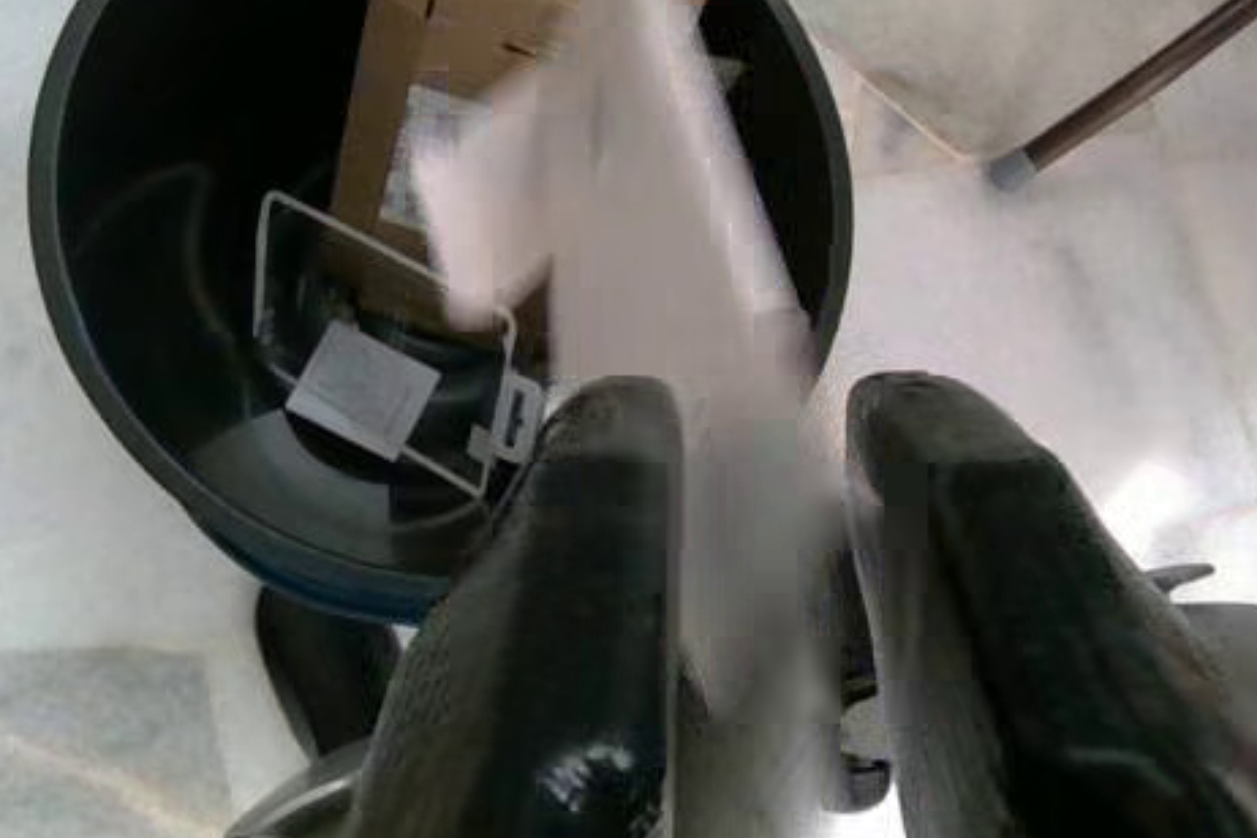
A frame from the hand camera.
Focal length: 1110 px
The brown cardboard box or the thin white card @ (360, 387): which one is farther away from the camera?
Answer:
the thin white card
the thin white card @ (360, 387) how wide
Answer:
6.8 cm
